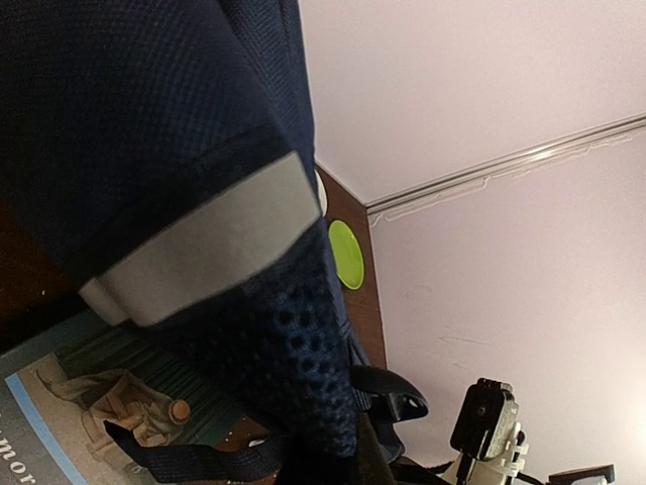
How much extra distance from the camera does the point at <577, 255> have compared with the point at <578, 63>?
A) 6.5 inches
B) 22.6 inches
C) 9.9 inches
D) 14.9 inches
A) 6.5 inches
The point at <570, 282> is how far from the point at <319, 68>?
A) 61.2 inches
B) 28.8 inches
B) 28.8 inches
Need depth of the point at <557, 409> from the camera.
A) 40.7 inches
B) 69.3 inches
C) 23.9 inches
C) 23.9 inches
